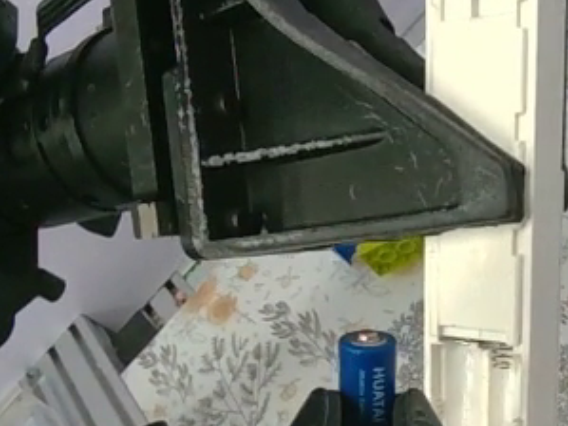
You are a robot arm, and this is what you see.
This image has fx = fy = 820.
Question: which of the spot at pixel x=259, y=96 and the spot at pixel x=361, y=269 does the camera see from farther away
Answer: The spot at pixel x=361, y=269.

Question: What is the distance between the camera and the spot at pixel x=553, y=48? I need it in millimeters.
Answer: About 188mm.

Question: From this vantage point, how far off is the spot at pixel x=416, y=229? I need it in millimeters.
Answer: About 192mm.

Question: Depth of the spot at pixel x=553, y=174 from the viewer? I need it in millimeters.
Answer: About 190mm.

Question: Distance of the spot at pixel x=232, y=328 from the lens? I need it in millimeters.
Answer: About 669mm.

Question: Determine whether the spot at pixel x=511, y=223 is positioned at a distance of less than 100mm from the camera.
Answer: No.

